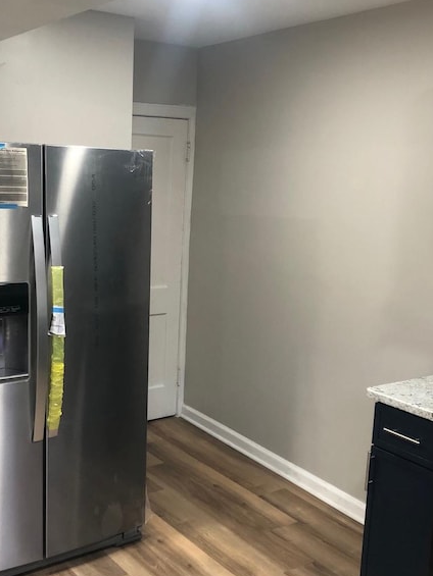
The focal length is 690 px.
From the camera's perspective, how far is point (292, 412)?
387cm

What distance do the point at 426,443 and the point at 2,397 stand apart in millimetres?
1552

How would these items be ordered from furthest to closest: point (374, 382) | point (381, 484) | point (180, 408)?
point (180, 408) → point (374, 382) → point (381, 484)

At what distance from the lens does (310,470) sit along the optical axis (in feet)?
12.4

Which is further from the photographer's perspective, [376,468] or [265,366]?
[265,366]

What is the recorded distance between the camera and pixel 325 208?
3.60 metres

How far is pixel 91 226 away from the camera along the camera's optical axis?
272 centimetres

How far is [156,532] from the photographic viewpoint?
3.24m

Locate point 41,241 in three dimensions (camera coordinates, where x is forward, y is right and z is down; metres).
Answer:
(2.56, -0.65, -0.18)

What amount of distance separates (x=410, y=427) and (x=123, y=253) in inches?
50.8

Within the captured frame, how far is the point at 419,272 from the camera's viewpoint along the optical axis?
315cm

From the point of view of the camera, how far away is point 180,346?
15.4 ft

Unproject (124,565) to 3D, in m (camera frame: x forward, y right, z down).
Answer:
(2.95, -0.40, 1.20)

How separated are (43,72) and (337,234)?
1628 millimetres

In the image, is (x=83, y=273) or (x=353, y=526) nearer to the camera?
(x=83, y=273)

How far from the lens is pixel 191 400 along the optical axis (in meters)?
4.69

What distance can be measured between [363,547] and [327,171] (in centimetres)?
183

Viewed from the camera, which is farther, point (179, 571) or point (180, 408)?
point (180, 408)

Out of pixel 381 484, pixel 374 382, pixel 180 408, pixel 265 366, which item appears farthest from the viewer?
pixel 180 408

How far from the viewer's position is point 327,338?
3628mm

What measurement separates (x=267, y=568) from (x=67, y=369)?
1.24 metres

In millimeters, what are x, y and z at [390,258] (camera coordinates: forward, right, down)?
(3276, 804, -136)

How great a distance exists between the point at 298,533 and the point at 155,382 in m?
1.63
